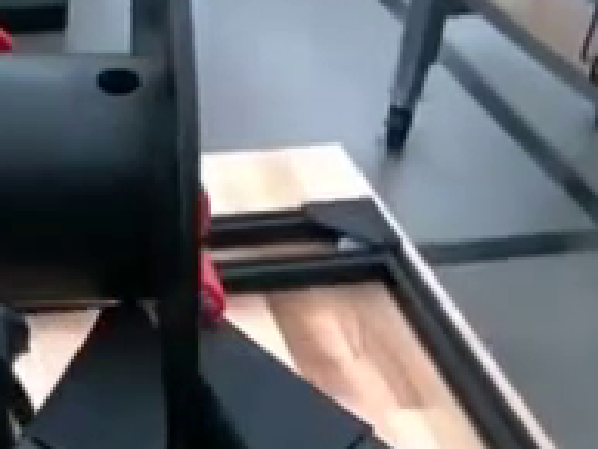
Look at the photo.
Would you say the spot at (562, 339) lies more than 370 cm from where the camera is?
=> no
